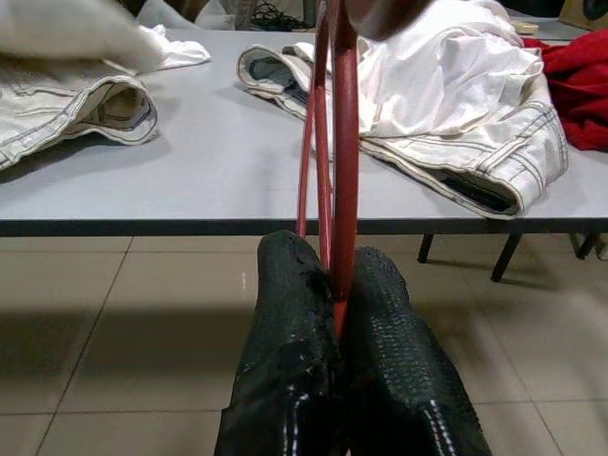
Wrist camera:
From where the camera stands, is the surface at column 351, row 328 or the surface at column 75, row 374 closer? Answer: the surface at column 351, row 328
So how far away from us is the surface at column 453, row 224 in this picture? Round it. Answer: 33 cm
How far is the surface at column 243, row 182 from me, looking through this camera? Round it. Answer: 35 cm
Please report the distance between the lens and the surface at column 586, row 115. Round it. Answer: 46 cm
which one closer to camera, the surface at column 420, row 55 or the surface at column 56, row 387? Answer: the surface at column 420, row 55
